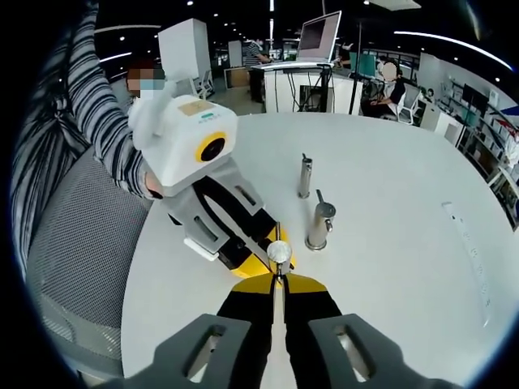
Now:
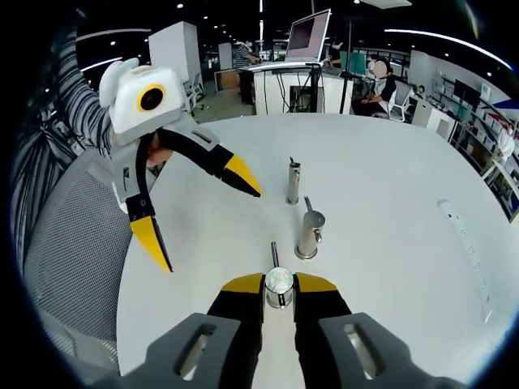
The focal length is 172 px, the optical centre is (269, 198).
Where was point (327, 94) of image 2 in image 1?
[337, 94]
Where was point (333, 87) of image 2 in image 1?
[343, 87]
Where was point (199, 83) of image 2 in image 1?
[209, 79]
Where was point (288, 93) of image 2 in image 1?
[298, 92]
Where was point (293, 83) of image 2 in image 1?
[303, 83]
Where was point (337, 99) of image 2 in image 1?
[347, 100]
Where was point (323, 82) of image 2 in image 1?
[334, 82]
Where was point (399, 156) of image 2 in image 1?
[406, 157]
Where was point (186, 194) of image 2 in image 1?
hidden
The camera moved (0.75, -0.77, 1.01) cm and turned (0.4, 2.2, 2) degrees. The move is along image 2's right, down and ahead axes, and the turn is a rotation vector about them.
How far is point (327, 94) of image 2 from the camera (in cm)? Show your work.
In image 1: (337, 94)
Lens distortion: too large to triangulate
Estimated depth ≈ 169.0 cm
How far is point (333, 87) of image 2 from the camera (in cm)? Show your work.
In image 1: (343, 87)
Lens distortion: too large to triangulate
Estimated depth ≈ 160.2 cm
